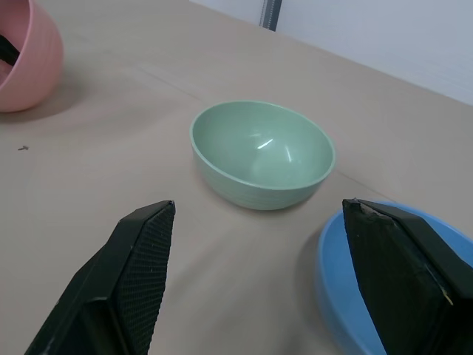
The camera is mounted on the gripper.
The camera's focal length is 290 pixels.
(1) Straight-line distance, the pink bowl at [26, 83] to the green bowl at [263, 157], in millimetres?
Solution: 246 mm
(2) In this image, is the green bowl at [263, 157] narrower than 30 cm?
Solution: yes
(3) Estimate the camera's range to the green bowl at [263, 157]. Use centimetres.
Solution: 30.9 cm
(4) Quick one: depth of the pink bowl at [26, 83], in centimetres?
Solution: 28.1 cm
